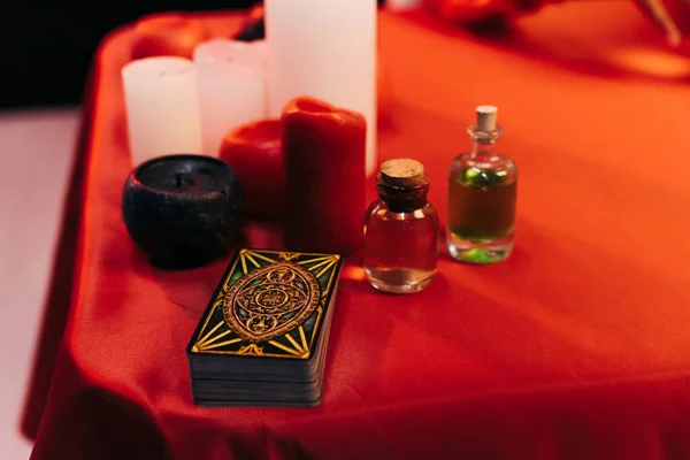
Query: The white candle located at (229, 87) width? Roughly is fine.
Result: roughly 5 cm
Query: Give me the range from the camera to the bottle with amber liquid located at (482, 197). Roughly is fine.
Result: roughly 86 cm
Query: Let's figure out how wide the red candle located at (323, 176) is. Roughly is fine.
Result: roughly 5 cm
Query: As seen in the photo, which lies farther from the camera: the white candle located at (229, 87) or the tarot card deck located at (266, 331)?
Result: the white candle
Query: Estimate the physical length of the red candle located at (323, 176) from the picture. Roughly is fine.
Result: roughly 10 cm
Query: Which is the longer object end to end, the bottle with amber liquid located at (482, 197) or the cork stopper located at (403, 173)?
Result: the bottle with amber liquid
